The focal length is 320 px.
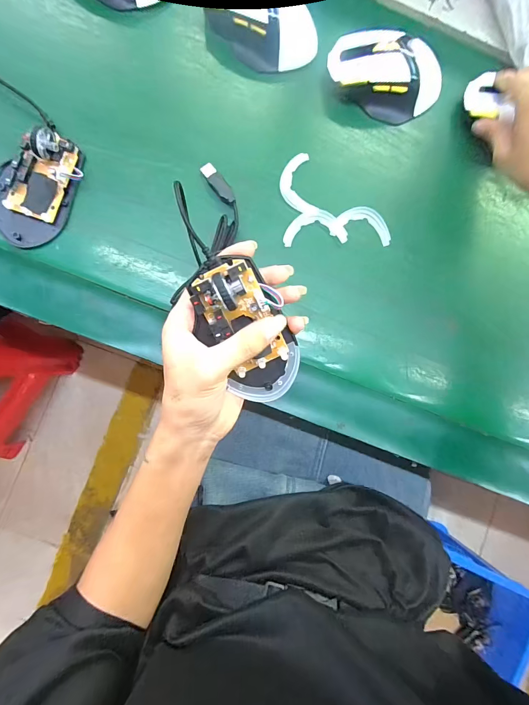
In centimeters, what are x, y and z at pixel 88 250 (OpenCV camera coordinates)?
(-17.0, -9.8, 31.2)

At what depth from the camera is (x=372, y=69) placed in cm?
31.2

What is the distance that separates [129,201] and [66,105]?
0.347 feet

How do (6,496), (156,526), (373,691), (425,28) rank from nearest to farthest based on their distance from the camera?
(373,691)
(156,526)
(425,28)
(6,496)

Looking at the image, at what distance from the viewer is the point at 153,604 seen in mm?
293

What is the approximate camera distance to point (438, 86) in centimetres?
33.8

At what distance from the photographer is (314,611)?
25.1 cm

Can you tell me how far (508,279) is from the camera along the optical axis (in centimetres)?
35.3

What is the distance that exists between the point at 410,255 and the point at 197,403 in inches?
10.80

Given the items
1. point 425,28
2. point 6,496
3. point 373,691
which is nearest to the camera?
point 373,691

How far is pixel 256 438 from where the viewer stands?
15.26 inches

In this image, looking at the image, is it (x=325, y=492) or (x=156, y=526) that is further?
(x=325, y=492)

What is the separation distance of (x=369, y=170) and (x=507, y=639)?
3.531 feet

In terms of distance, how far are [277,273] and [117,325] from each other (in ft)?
0.57

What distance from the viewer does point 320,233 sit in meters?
0.33

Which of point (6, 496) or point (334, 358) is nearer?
point (334, 358)

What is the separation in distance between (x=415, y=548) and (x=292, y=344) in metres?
0.29

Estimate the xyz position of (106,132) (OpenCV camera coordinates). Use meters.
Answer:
(-0.156, -0.218, 0.321)

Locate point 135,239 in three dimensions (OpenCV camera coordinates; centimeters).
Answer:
(-12.7, -11.1, 32.0)

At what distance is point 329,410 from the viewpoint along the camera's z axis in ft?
1.05

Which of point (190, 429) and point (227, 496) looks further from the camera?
point (227, 496)

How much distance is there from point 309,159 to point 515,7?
255 millimetres

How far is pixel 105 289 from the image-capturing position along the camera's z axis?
0.31m
